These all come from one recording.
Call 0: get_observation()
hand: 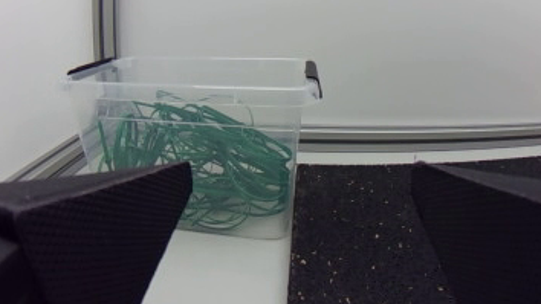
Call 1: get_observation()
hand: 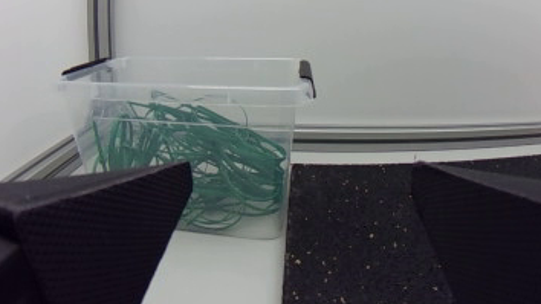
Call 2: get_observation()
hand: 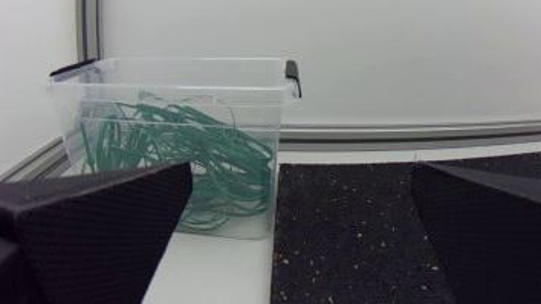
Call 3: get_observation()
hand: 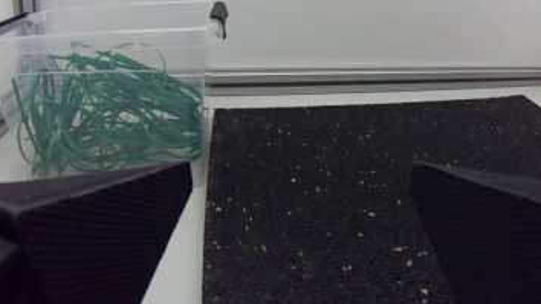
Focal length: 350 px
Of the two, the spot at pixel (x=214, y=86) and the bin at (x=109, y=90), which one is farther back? The spot at pixel (x=214, y=86)
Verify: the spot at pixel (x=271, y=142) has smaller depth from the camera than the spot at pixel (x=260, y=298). No
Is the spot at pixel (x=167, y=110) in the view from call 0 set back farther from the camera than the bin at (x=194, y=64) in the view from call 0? No
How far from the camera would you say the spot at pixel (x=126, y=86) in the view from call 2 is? About 300 millimeters
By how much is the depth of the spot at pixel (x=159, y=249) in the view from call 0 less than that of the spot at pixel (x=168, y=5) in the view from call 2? 480 millimeters
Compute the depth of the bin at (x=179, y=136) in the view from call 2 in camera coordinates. About 324 millimeters
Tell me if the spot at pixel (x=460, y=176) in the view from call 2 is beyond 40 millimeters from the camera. Yes
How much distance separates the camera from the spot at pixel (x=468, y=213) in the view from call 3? About 71 millimeters
